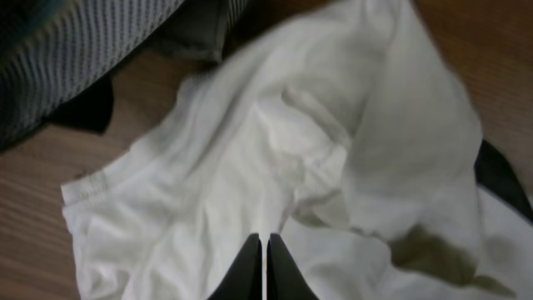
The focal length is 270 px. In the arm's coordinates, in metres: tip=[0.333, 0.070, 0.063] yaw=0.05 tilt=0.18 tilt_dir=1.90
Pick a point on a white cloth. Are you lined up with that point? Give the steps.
White cloth: at (311, 146)
Spot straight below the gripper: (271, 173)
Error right in the image ~ 0.023 m
Error up in the image ~ 0.018 m
Image right, in the arm's axes = (cos(yaw), sin(yaw)) = (cos(0.05), sin(0.05)) = (0.999, 0.050)
Image up, in the arm's axes = (-sin(yaw), cos(yaw)) = (-0.050, 0.999)
Move = error right * image right + error up * image up = 0.023 * (0.999, 0.050) + 0.018 * (-0.050, 0.999) = (0.022, 0.019) m
Target = tip + move = (0.333, 0.070) + (0.022, 0.019) = (0.355, 0.089) m
Length of the move = sqrt(0.022**2 + 0.019**2) = 0.029 m
Lined up (within 0.02 m)? 0.029 >= 0.02, so no
